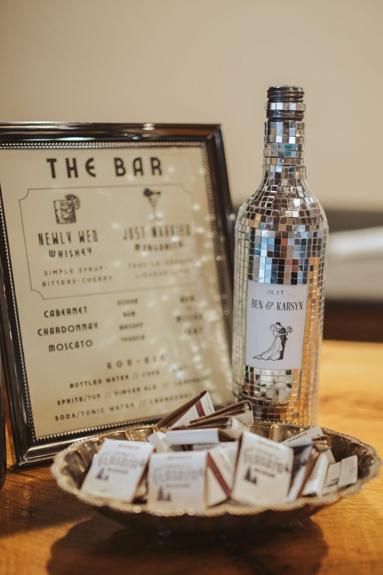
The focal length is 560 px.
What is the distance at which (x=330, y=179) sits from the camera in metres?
1.31

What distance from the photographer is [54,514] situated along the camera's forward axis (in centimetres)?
57

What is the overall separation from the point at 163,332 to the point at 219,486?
319mm

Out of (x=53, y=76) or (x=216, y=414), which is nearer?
(x=216, y=414)

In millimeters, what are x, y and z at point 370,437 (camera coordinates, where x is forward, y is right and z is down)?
(752, 242, 203)

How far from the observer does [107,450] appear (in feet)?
1.66

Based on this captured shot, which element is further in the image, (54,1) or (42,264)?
(54,1)

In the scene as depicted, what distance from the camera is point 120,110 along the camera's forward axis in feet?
3.84

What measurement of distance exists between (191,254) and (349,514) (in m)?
0.39

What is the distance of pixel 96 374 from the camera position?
72cm

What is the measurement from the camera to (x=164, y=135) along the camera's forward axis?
2.53 ft

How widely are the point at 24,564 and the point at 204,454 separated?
188 mm

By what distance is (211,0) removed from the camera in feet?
3.72

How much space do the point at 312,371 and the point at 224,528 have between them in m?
0.27

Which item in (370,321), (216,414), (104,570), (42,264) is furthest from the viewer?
(370,321)

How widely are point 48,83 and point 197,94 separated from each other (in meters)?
0.31

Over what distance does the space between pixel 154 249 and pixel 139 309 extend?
85 mm

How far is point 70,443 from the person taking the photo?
682mm

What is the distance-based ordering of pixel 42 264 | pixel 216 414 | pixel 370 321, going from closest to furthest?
pixel 216 414 → pixel 42 264 → pixel 370 321

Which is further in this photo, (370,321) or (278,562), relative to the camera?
(370,321)

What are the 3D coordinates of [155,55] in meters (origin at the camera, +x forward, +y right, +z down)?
(1.14, -0.07, -0.48)

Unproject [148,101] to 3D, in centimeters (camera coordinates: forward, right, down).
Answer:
(117, -9, -39)

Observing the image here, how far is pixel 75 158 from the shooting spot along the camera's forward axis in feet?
2.36
